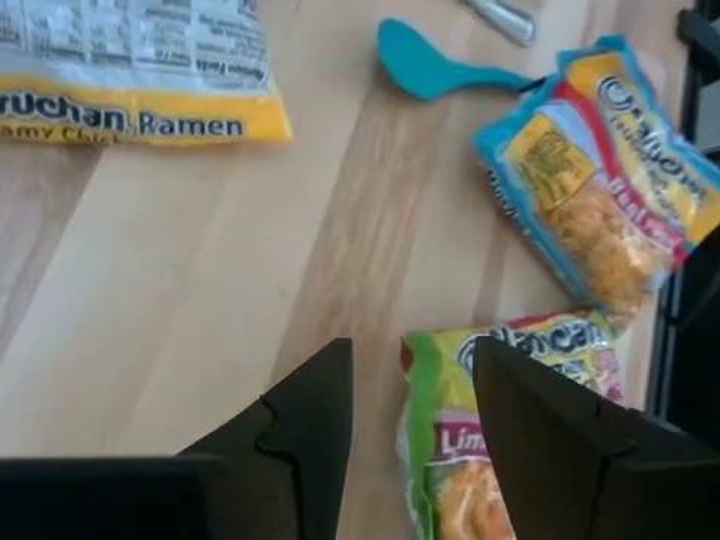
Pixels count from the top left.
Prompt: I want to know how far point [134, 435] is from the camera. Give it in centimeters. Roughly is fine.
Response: 17 cm

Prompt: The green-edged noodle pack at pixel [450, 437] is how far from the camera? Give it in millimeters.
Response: 184 mm

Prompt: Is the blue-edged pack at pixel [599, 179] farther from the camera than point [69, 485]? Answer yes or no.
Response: Yes

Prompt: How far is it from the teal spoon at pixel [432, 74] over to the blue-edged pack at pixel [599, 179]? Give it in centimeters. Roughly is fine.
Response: 10 cm

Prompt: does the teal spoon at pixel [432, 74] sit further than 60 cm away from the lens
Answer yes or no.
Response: No

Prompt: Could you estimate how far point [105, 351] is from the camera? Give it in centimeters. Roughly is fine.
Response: 17 cm

